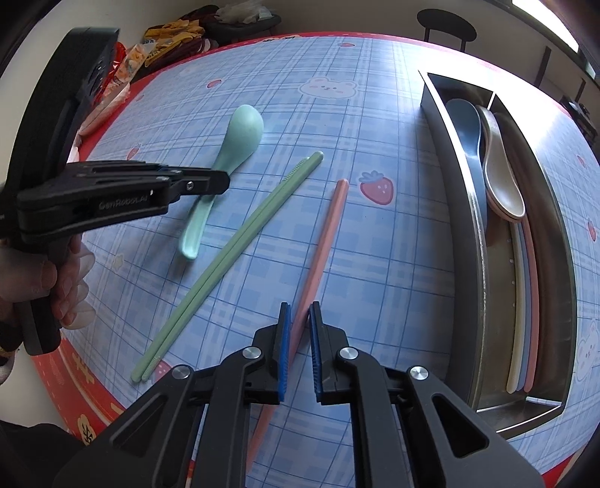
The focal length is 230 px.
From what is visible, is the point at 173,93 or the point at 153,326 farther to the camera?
the point at 173,93

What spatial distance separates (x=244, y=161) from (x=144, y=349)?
7.04 inches

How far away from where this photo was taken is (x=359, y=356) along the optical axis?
0.238ft

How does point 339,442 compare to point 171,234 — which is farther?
point 171,234

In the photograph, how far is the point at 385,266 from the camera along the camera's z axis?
13.3cm

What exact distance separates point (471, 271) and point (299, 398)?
0.381 ft

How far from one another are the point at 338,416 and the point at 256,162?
19.4 cm

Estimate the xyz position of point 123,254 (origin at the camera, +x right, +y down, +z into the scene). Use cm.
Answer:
(-16.9, 0.5, 17.9)

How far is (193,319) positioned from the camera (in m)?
0.143

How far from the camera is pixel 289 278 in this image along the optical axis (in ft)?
0.465

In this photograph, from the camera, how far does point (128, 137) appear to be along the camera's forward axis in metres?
0.277

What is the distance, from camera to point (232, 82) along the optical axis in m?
0.259

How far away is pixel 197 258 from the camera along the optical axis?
0.524ft

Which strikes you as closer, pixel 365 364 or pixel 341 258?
pixel 365 364

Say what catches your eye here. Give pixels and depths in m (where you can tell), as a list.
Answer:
- beige spoon (503, 180)
- steel utensil tray (479, 233): 0.088 m
- blue spoon (467, 127): 0.143 m
- chair (446, 22)
- single pink chopstick (322, 251): 0.142 m

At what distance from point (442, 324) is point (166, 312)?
0.616 ft

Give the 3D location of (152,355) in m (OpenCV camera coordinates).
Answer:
(-0.108, 0.078, 0.133)

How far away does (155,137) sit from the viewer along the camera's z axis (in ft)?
0.807
